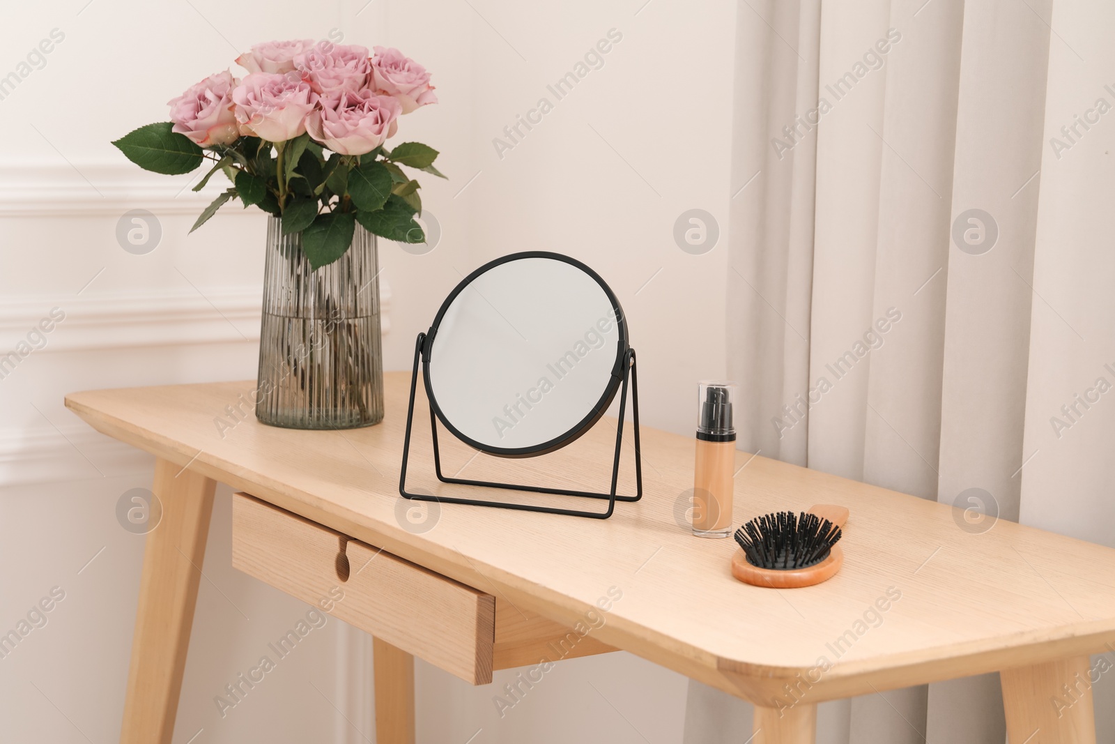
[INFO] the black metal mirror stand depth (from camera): 1.36 meters.
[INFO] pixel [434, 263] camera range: 2.09 meters.
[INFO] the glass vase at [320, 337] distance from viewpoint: 1.58 meters.
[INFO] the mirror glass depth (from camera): 1.35 meters.
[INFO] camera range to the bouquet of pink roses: 1.49 meters.
